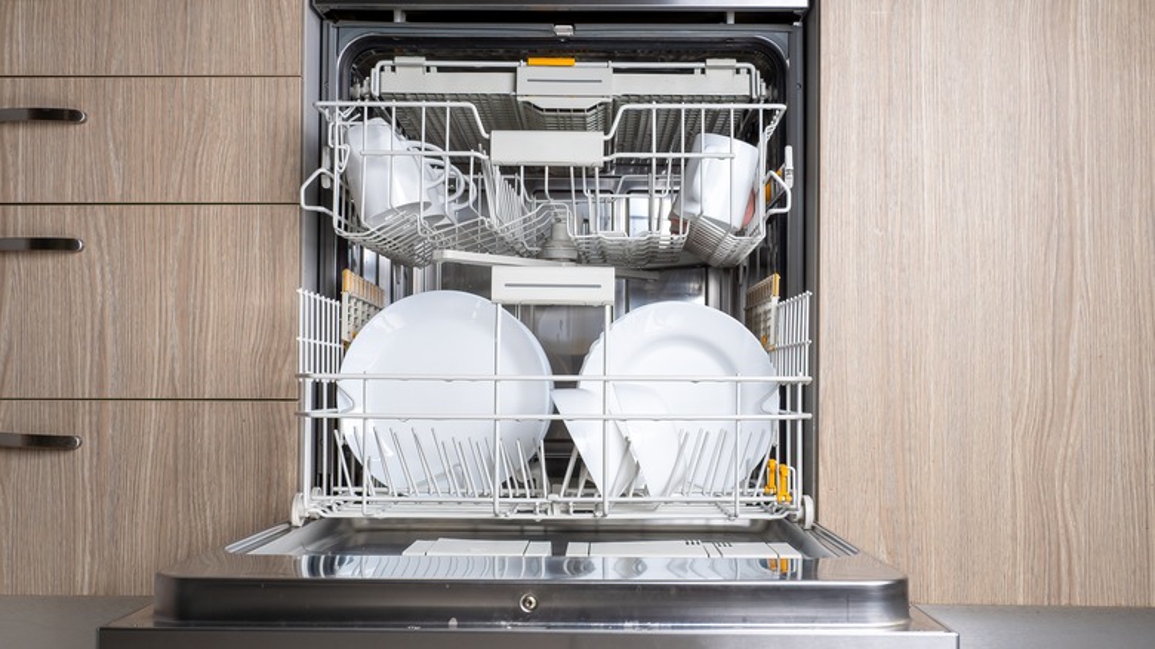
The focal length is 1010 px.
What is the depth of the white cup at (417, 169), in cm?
112.8
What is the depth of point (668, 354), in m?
1.235
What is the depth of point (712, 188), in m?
1.124
